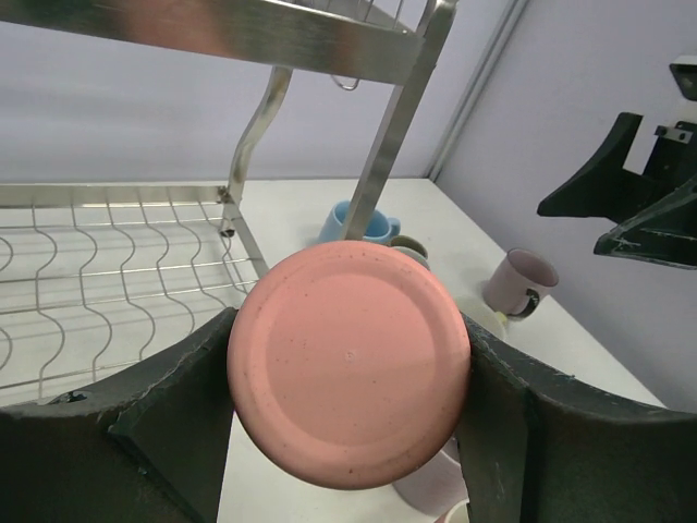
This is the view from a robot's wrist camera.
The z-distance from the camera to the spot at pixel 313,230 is 709 mm.
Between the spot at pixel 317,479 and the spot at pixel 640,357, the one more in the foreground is the spot at pixel 317,479.
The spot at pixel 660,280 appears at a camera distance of 683 mm.
